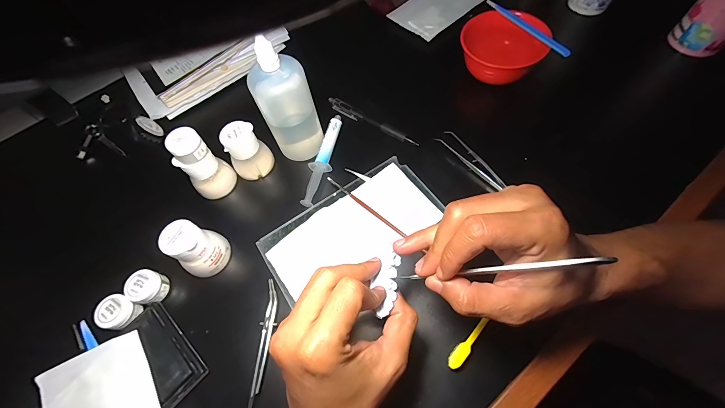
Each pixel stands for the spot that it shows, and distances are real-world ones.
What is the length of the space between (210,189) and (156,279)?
0.116m

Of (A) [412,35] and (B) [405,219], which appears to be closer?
(B) [405,219]

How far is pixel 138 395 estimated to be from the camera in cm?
28.0

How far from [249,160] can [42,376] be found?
11.10 inches

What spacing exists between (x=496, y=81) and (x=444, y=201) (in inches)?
7.38

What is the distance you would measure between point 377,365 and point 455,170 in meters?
0.254

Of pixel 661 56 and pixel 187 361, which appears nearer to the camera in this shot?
pixel 187 361

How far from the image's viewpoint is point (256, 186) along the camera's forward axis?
0.452 metres

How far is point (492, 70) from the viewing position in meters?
0.405

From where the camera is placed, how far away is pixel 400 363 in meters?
0.220

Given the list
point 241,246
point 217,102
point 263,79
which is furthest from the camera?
point 217,102

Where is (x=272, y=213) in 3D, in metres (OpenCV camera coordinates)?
(-0.133, 0.015, 0.464)

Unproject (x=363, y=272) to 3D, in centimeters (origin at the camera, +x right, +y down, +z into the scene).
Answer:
(0.0, 5.1, 23.5)

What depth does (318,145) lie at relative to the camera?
0.403 meters

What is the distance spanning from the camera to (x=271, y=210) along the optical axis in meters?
0.463

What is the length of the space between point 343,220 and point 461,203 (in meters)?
0.179

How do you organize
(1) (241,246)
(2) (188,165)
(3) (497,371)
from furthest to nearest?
(1) (241,246) > (2) (188,165) > (3) (497,371)

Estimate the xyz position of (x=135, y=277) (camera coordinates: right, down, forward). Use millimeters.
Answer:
(-237, 77, 329)

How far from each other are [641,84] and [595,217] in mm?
295

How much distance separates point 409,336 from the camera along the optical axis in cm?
22.9

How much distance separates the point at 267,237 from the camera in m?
0.364

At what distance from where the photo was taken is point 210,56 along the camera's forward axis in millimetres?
470

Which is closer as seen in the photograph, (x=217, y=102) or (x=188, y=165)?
(x=188, y=165)
